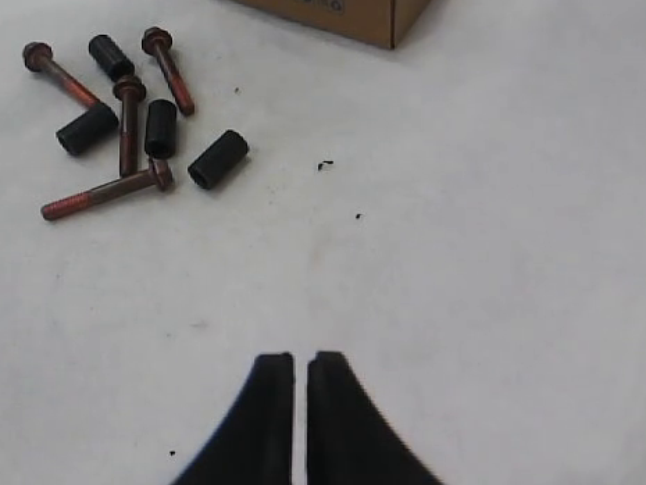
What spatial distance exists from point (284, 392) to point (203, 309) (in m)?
0.235

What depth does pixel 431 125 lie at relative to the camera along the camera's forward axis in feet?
1.276

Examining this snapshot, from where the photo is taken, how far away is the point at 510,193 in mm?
358

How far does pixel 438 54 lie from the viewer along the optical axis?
16.60 inches

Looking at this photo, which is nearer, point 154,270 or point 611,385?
point 611,385

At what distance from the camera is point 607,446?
28.4 centimetres

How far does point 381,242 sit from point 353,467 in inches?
10.50

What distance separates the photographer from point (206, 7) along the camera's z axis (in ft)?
1.525

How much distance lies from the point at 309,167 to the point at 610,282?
6.42 inches

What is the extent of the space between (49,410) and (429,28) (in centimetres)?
31.6

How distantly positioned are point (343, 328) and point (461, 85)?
17.5cm

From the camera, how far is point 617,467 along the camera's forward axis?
0.279 m

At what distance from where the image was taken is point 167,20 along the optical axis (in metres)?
0.460

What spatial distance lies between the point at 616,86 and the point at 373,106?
0.138m

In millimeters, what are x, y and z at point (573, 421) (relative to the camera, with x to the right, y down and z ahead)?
(103, 74, 290)

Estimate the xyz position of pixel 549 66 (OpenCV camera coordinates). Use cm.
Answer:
(13.5, -10.5, 40.9)

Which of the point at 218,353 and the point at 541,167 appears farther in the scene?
the point at 541,167

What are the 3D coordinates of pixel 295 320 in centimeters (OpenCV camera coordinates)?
(-1.3, 3.7, 32.5)

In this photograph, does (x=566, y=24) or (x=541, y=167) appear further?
(x=566, y=24)

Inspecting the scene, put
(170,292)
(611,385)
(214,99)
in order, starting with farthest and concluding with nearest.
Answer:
(214,99), (170,292), (611,385)

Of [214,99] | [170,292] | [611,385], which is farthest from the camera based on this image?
[214,99]

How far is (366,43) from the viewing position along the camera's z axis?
43.3 centimetres

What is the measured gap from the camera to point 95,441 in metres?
0.297
